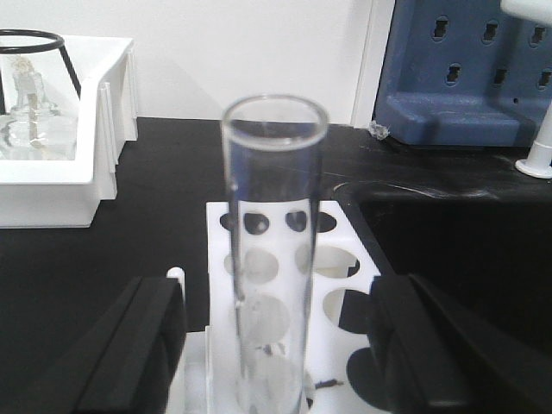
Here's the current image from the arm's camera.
Of the spot at 145,34 and the spot at 73,330, the camera is farther from the spot at 145,34.
The white rack at 219,346 appears at a camera distance of 5.8 in.
The estimated depth of the spot at 491,348 from the camera is 3.0 in.
The distance from the spot at 254,74 to the white rack at 219,346 is 19.1 in.
